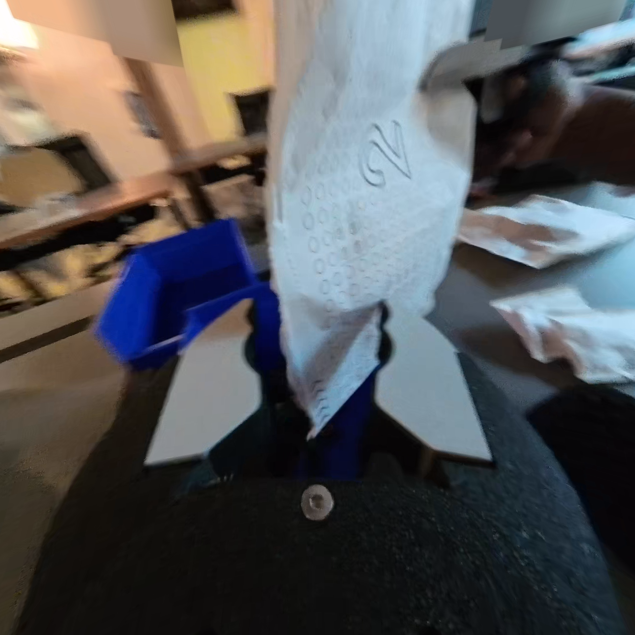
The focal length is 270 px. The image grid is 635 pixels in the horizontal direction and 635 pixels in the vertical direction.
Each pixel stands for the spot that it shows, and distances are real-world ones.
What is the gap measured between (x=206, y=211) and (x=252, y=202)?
1.51m

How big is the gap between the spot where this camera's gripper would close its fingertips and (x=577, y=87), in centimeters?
26.7

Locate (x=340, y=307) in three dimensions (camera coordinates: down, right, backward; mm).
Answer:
(-5, 11, -123)

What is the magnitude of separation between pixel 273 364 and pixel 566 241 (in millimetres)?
482

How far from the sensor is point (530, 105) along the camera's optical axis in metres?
0.18

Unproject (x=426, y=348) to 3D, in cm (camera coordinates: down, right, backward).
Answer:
(1.1, 3.8, -9.2)

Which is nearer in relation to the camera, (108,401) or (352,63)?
(352,63)

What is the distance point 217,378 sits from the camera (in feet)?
0.27

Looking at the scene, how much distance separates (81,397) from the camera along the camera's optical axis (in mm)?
345

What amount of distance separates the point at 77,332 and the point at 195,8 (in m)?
6.49

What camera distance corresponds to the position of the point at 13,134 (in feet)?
11.18

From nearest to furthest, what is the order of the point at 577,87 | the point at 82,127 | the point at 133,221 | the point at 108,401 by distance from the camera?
the point at 577,87
the point at 108,401
the point at 133,221
the point at 82,127

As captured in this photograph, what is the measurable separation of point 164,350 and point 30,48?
6.94 m

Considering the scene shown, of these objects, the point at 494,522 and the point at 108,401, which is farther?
the point at 108,401

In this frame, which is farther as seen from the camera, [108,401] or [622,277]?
[622,277]

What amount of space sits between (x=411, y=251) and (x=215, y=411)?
0.13m

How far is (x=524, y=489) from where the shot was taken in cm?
5.4

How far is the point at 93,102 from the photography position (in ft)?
14.93

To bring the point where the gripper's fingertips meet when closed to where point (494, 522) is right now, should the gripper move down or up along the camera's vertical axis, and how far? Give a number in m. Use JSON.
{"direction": "down", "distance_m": 0.047}

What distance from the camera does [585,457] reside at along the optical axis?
0.714ft

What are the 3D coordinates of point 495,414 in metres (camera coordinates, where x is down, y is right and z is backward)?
(0.025, 0.046, -0.069)

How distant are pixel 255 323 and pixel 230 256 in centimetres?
54.0

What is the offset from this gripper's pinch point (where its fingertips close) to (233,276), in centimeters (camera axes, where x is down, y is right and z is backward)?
(-8.1, -18.4, -44.0)

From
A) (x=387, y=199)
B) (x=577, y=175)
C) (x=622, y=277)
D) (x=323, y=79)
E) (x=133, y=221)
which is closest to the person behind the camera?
(x=323, y=79)

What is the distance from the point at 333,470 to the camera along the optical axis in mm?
255

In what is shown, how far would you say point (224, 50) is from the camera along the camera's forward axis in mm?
4390

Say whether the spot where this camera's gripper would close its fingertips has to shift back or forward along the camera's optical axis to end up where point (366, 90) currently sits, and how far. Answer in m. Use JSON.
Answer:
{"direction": "back", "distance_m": 0.042}
